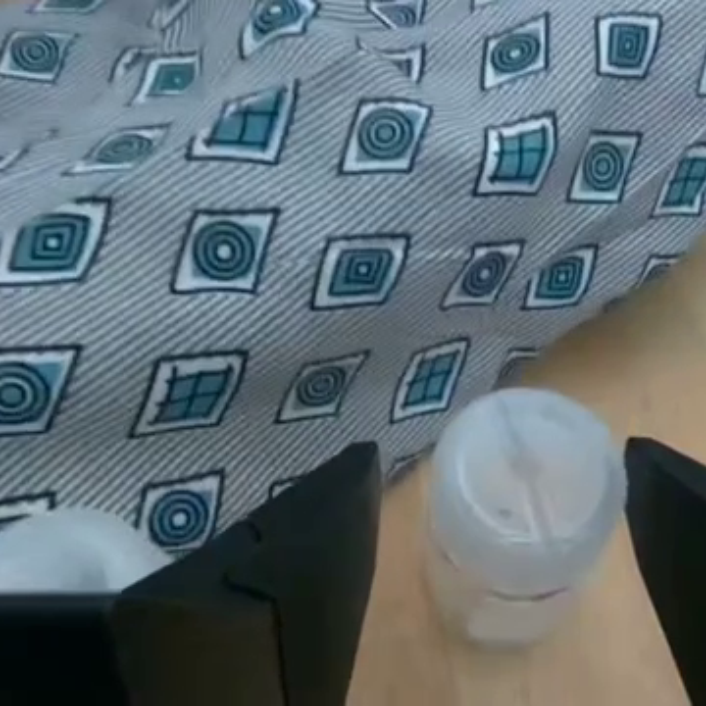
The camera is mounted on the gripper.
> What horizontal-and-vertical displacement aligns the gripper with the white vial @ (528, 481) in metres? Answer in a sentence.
The lateral and vertical move bringing the gripper in line with the white vial @ (528, 481) is 0.005m right and 0.003m down.
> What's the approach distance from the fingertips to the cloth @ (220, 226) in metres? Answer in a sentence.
The cloth @ (220, 226) lies ahead of the gripper tips, along the gripper axis, by 0.032m.
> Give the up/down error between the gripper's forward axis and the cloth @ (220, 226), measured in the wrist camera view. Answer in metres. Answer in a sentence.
In the tool frame, the up-or-down offset from the tool line to the cloth @ (220, 226) is 0.035m up.
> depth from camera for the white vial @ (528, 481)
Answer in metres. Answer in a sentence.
Along the camera's viewing axis, the white vial @ (528, 481) is 0.108m out.
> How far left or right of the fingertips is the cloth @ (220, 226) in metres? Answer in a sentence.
Taken left-right from the claw, the cloth @ (220, 226) is located 0.054m left.
